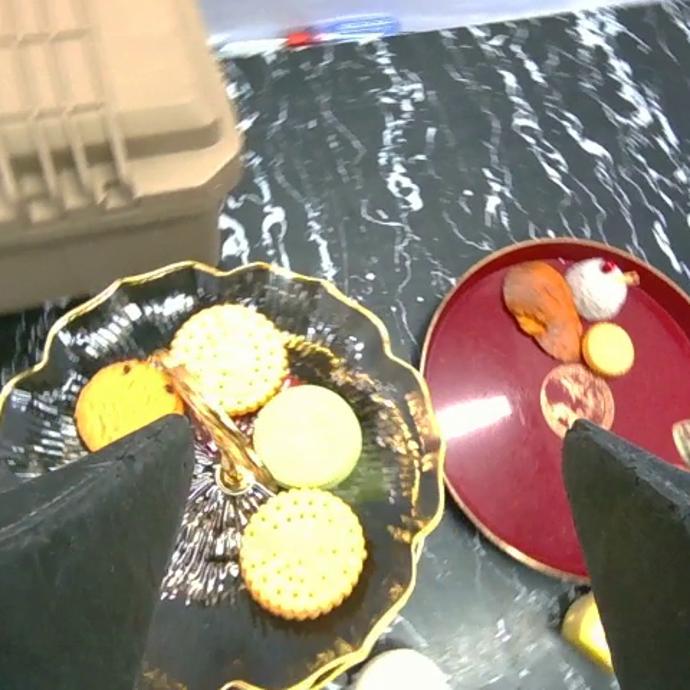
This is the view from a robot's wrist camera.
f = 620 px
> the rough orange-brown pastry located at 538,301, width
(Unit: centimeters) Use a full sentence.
The breadth of the rough orange-brown pastry located at 538,301 is about 5.4 cm.
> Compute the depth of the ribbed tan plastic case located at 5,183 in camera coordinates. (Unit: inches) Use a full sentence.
The distance between the lens and the ribbed tan plastic case located at 5,183 is 12.1 in.
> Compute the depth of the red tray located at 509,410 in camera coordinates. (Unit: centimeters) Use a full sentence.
The red tray located at 509,410 is at a depth of 54.0 cm.
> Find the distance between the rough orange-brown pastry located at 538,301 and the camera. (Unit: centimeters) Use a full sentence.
The rough orange-brown pastry located at 538,301 has a depth from the camera of 55.6 cm.
